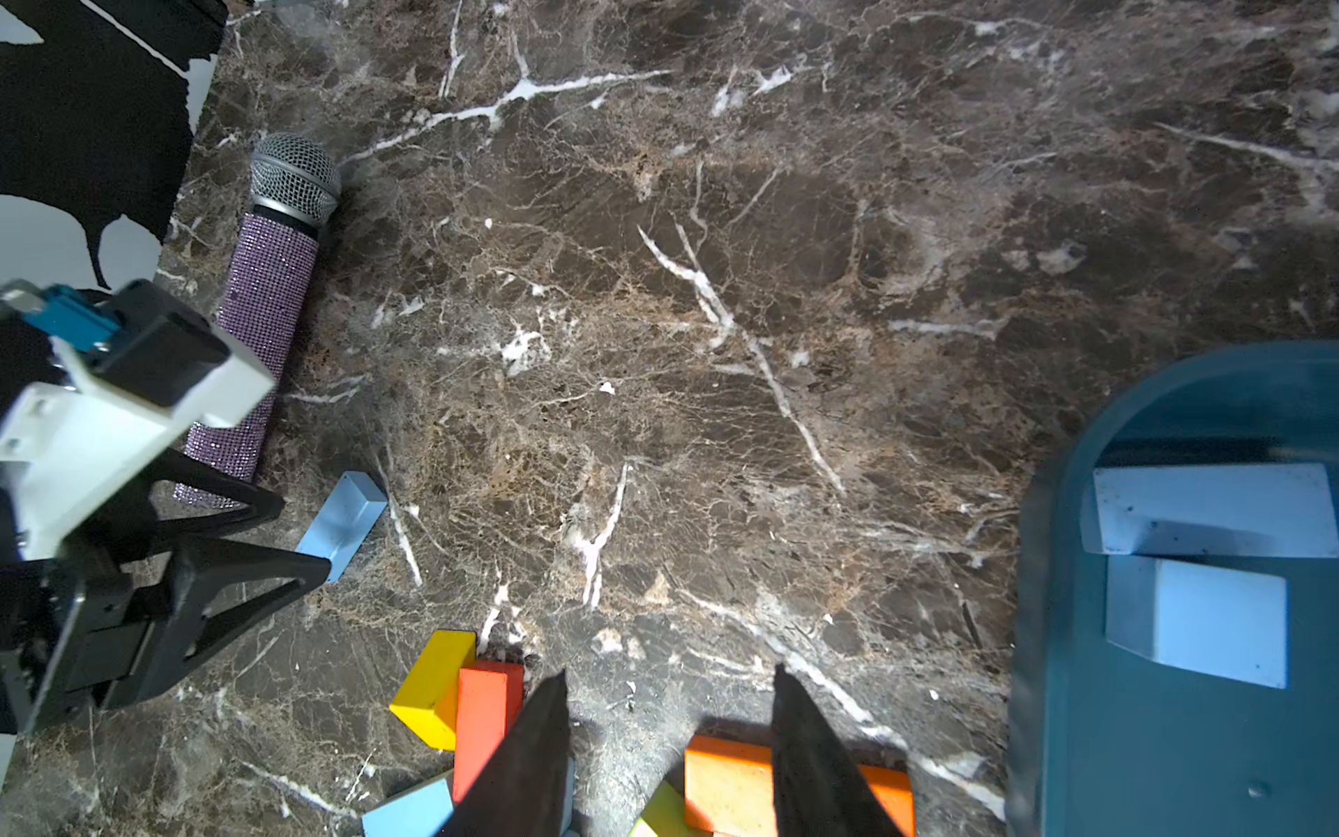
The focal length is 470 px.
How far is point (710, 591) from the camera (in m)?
0.223
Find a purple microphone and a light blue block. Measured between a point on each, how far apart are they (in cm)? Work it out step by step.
Purple microphone: pixel (295, 178), depth ≈ 30.3 cm
Light blue block: pixel (356, 503), depth ≈ 28.0 cm
Difference across the image ≈ 20.1 cm
Depth difference = 30.3 - 28.0 = 2.3 cm
Distance = √(difference across the image² + depth difference²) = √(20.1² + 2.3²) = 20.2 cm
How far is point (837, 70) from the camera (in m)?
0.237
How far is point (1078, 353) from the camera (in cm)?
18.9
